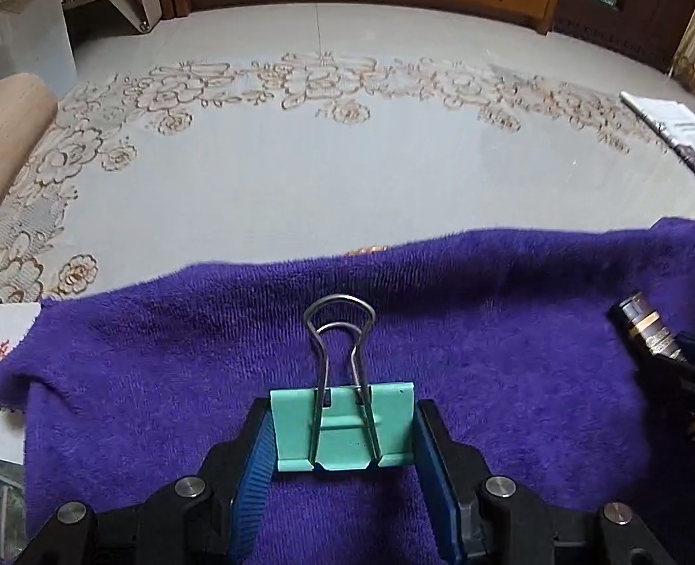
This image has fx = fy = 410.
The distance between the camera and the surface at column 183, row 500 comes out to 7 cm.
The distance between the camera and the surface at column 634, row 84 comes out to 146 cm.
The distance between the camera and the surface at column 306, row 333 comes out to 14 cm.
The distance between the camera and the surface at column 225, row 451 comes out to 8 cm.
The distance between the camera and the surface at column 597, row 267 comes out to 15 cm.
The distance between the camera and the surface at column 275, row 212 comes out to 19 cm.
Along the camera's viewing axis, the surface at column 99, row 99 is 26 cm out.
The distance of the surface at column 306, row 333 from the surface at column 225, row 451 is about 6 cm.
